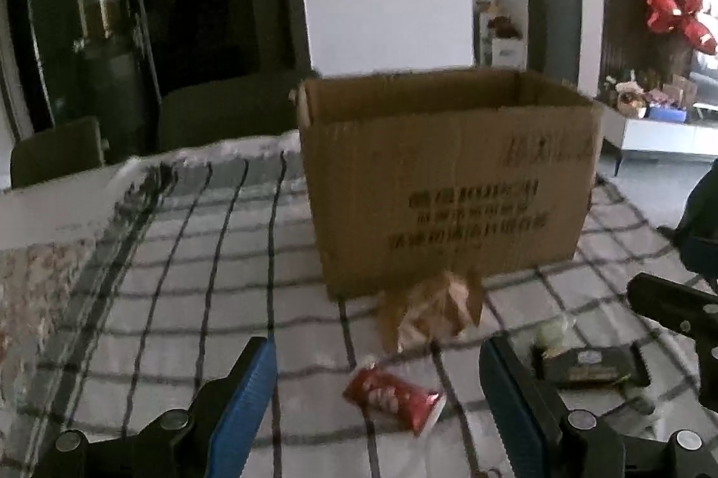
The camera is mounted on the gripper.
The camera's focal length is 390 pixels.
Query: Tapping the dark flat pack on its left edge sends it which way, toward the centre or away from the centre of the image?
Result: away from the centre
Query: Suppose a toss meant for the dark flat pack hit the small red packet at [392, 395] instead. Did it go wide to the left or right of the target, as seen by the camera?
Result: left
